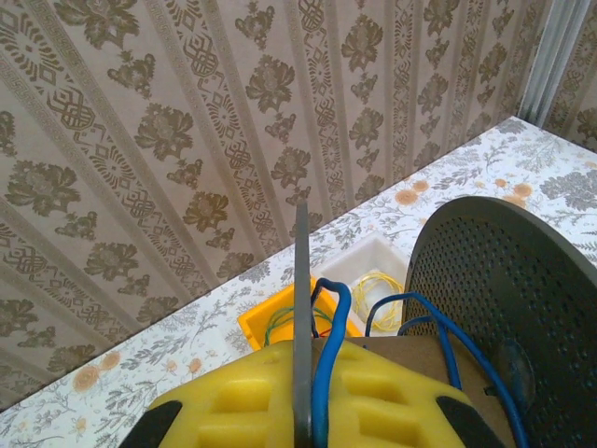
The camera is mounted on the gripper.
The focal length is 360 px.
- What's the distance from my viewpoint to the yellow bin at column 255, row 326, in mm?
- 496 mm.
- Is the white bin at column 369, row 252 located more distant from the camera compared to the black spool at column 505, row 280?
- Yes.
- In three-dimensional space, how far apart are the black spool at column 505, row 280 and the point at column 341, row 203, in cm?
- Around 56.1 cm.
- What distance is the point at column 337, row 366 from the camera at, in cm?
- 7.6 cm from the camera.
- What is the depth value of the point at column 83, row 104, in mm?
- Its depth is about 360 mm.
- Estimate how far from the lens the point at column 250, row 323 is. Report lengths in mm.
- Somewhere near 488 mm.
